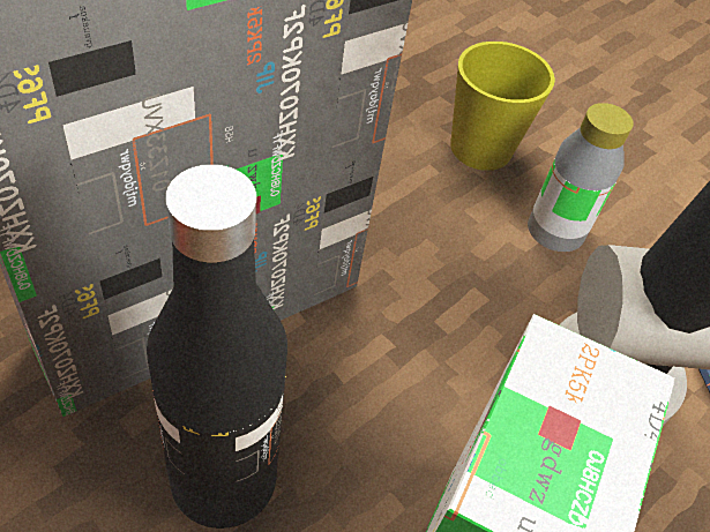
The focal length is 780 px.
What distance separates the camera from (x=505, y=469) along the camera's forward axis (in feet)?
0.933

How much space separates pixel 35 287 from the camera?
359 mm

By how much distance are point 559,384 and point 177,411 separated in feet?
0.514

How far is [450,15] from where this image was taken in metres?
0.751

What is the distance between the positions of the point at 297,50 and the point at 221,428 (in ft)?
0.552

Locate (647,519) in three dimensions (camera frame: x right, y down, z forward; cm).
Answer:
(16.8, 14.6, 45.4)

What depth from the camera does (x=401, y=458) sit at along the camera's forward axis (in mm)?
459

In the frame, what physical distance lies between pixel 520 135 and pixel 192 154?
31.7 cm

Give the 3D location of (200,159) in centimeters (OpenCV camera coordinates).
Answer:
(-7.2, -4.9, 35.8)

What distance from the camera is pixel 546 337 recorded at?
323 millimetres

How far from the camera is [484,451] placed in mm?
288

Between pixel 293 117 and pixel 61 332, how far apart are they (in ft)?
0.531

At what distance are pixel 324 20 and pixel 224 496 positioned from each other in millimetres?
234

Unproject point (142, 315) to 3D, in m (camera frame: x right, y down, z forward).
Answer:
(-0.116, 0.027, 0.421)

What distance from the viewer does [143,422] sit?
454 millimetres

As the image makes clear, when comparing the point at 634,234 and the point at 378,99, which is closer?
the point at 378,99

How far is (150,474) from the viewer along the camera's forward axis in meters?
0.435

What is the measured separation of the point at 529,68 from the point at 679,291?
0.903 ft

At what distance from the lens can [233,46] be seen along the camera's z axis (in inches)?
12.64
